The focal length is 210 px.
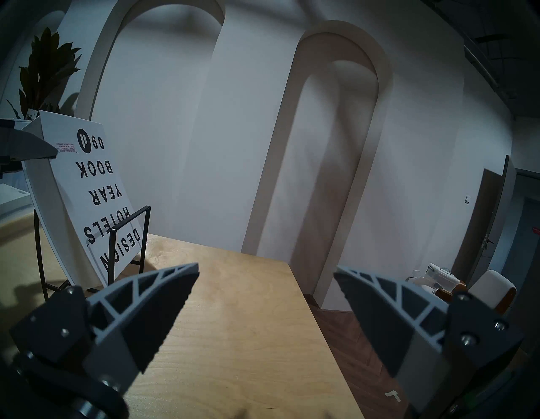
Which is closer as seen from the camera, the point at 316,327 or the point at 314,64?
the point at 316,327

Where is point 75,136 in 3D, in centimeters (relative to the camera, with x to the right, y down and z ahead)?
(-25.4, -9.6, 22.6)

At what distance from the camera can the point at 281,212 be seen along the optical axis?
1656 mm

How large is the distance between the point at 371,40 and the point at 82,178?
1911 mm

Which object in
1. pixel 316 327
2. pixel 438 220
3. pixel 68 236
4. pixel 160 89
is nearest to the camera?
pixel 68 236

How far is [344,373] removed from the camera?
106.1 cm

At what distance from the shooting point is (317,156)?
1.602 meters

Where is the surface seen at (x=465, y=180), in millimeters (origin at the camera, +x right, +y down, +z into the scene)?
(2243, -316, 1957)

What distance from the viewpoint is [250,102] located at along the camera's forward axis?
1.250m

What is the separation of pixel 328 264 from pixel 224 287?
4.975 ft

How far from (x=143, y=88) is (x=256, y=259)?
1452 millimetres

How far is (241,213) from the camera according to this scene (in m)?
1.401

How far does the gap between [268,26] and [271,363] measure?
5.378 ft

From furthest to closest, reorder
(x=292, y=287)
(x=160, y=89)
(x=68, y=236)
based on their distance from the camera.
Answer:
1. (x=160, y=89)
2. (x=292, y=287)
3. (x=68, y=236)

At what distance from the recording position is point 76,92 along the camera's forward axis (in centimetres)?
101.9

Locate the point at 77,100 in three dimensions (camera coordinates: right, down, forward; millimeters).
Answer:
(-1202, -687, 1033)

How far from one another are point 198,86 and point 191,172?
610 millimetres

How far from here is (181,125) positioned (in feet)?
4.497

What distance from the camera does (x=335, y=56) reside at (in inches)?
56.66

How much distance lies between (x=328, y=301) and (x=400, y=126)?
153.2cm

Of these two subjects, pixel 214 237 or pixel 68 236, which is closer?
pixel 68 236

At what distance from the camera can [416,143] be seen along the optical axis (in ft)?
4.986

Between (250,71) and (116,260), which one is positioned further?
(250,71)
